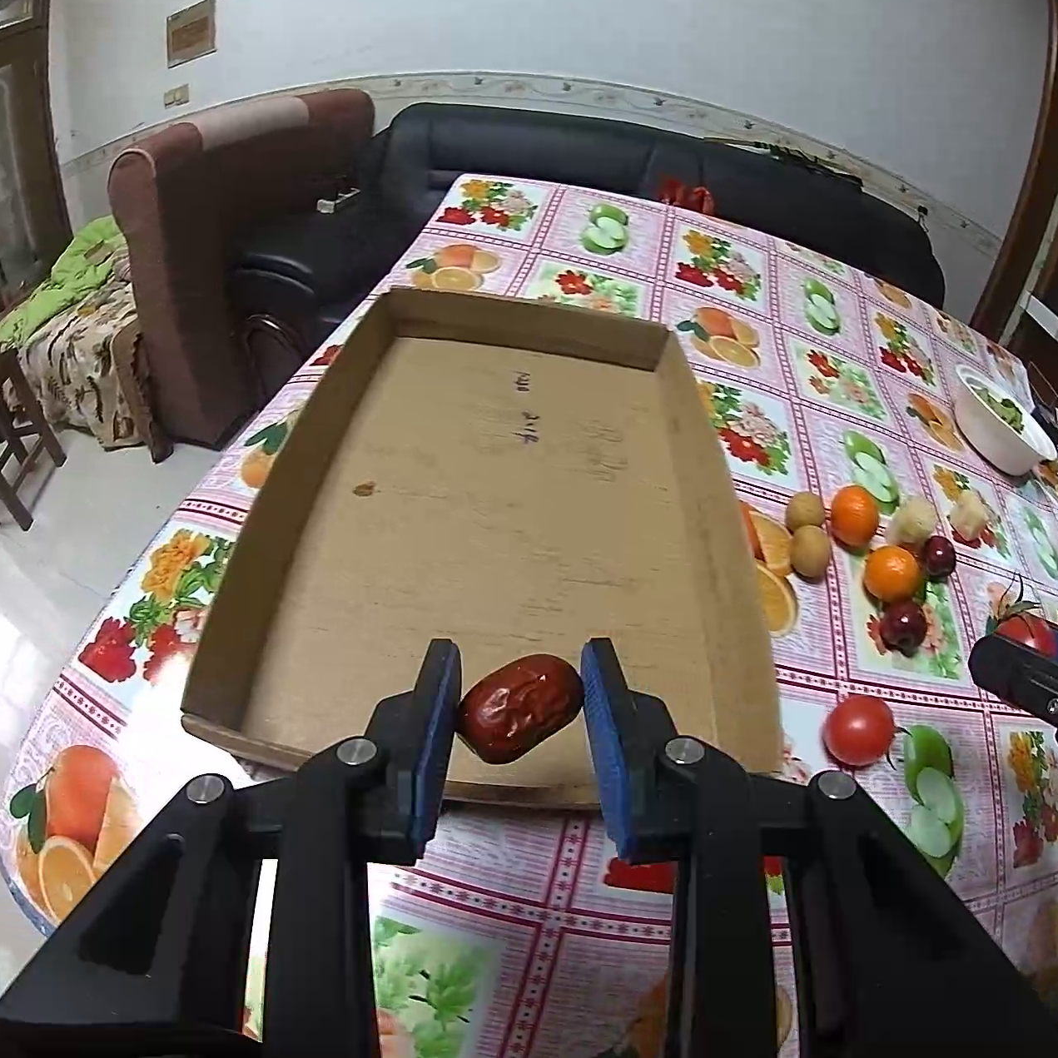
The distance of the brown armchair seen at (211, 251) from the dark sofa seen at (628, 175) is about 1141 millimeters.
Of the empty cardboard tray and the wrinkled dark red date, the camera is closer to the wrinkled dark red date.
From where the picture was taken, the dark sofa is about 1196 millimeters away.
